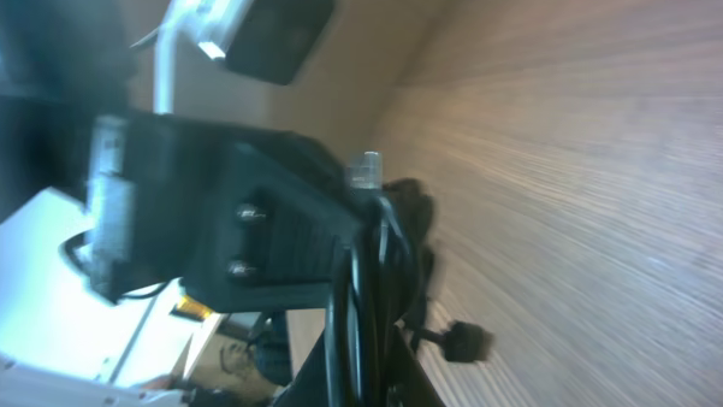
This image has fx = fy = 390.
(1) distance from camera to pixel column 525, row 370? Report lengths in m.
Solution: About 0.276m from the camera.
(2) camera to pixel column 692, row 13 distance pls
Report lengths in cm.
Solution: Close to 28.8cm.
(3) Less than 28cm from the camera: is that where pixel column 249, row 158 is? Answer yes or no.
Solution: Yes
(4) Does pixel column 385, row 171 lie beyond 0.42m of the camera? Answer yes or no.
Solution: Yes
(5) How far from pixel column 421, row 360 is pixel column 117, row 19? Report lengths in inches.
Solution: Approximately 13.9in.
